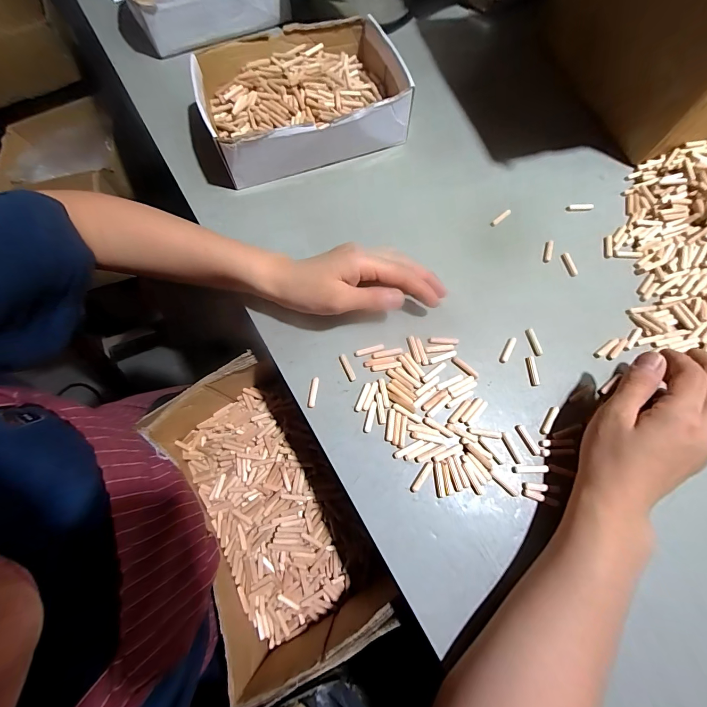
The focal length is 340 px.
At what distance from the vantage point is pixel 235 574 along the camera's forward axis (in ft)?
1.25

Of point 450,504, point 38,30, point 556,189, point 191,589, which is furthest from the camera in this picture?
point 38,30

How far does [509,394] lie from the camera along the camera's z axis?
1.077ft

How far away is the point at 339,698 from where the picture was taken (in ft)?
1.77

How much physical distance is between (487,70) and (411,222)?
419 millimetres

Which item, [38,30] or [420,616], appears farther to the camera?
[38,30]

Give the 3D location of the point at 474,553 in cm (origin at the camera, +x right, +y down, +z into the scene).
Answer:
(10.1, 16.8, 28.2)

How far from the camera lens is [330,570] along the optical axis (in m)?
0.40

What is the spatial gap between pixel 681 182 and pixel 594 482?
0.39m

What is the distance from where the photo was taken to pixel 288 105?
1.432 ft

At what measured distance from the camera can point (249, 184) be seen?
1.400 ft

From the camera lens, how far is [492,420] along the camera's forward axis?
318 mm

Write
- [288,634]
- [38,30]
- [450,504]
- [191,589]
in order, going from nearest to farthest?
[191,589] → [450,504] → [288,634] → [38,30]

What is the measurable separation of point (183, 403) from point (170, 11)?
57.0 cm

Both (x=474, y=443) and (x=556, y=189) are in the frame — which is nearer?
(x=474, y=443)

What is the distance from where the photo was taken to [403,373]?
0.33 m

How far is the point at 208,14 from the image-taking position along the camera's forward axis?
51.3 centimetres

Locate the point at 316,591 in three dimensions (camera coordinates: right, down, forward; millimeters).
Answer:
(-43, 276, 391)

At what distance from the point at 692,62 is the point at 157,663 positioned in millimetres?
725

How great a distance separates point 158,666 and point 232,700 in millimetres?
149

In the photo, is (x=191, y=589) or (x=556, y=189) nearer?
(x=191, y=589)

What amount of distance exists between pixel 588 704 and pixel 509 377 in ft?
0.76

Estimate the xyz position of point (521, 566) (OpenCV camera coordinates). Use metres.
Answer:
(0.137, 0.174, 0.275)
